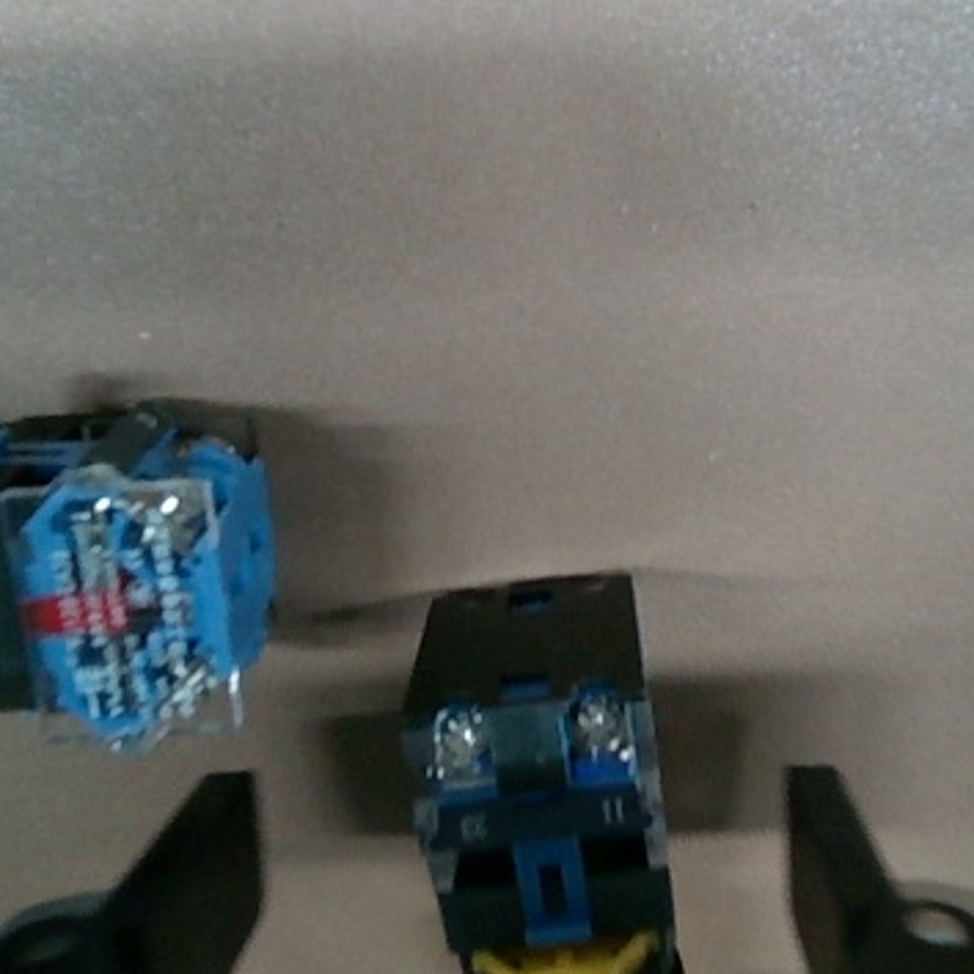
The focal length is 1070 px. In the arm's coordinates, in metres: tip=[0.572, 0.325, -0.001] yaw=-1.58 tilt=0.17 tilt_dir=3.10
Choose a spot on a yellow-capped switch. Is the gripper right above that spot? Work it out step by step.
Yellow-capped switch: pixel (546, 813)
Going straight down, the gripper lands at: (522, 801)
Gap right in the image ≈ 0.005 m
Gap up in the image ≈ 0.022 m
Image right, in the arm's axes = (cos(yaw), sin(yaw)) = (cos(-1.58), sin(-1.58)) = (-0.009, -1.000)
Image up, in the arm's axes = (-sin(yaw), cos(yaw)) = (1.000, -0.009)
Move = gap right · image right + gap up · image up = 0.005 · (-0.009, -1.000) + 0.022 · (1.000, -0.009) = (0.022, -0.005) m
Goal = tip + move = (0.572, 0.325) + (0.022, -0.005) = (0.594, 0.320) m
Distance to move = √(0.022² + (-0.005)²) = 0.023 m
Lined up (within 0.02 m)? 0.023 ≥ 0.02, so no
